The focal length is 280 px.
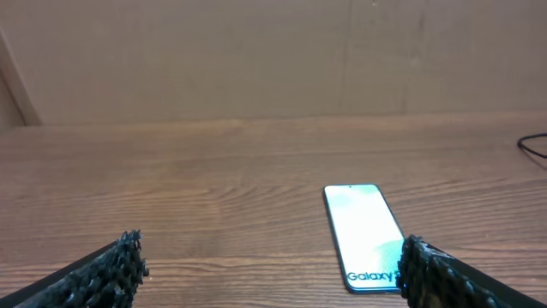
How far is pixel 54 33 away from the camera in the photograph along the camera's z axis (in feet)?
1.69

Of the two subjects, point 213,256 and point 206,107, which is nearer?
point 213,256

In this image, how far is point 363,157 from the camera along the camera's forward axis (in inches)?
18.11

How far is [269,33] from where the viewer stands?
0.54m

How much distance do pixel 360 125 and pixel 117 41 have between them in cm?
50.2

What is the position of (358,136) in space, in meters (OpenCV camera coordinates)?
(0.161, -0.032, 0.524)

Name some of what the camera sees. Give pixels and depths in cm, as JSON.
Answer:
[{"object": "brown wall", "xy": [273, 58], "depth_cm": 55.8}]

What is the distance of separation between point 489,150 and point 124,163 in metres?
0.62

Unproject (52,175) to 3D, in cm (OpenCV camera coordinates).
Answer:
(-35.0, 3.4, 43.9)

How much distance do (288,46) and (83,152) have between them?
0.43 m

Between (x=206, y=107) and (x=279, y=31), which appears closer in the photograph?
(x=279, y=31)

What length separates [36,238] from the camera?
32.6 cm

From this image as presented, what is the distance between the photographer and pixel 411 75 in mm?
586

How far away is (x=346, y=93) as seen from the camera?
598 mm

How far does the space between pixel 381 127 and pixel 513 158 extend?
0.21 metres

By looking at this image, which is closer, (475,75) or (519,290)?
(519,290)

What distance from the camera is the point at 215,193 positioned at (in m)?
0.39

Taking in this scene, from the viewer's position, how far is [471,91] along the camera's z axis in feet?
1.99
